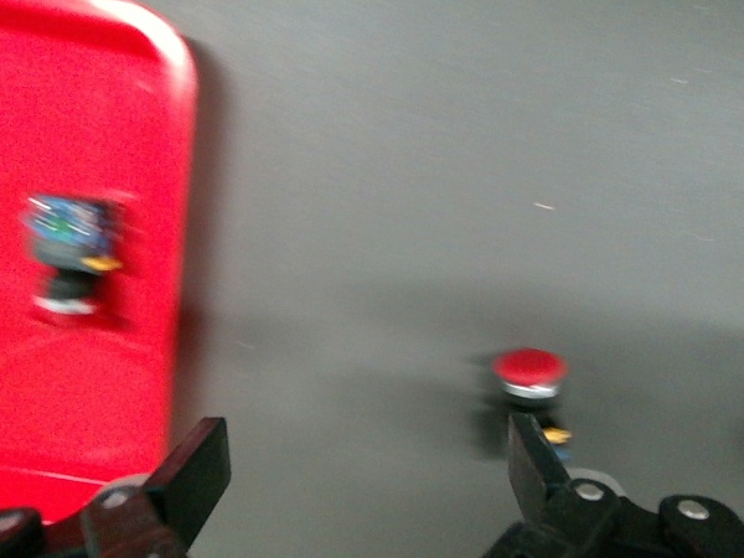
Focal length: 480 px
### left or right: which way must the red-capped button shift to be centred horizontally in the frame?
left

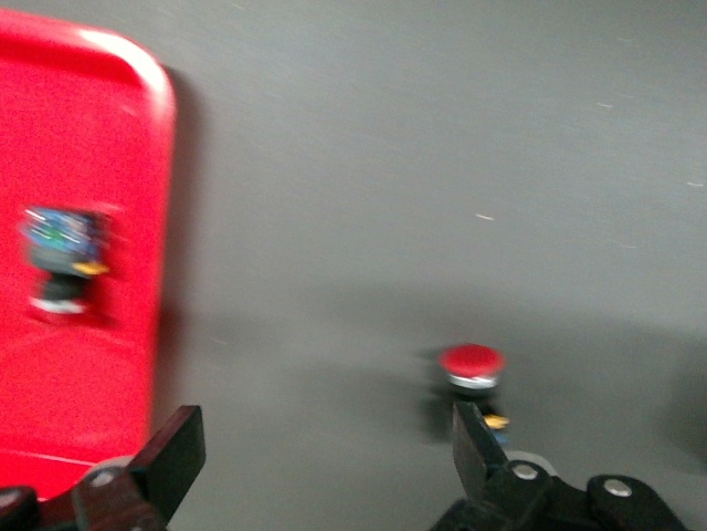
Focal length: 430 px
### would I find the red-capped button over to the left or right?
right

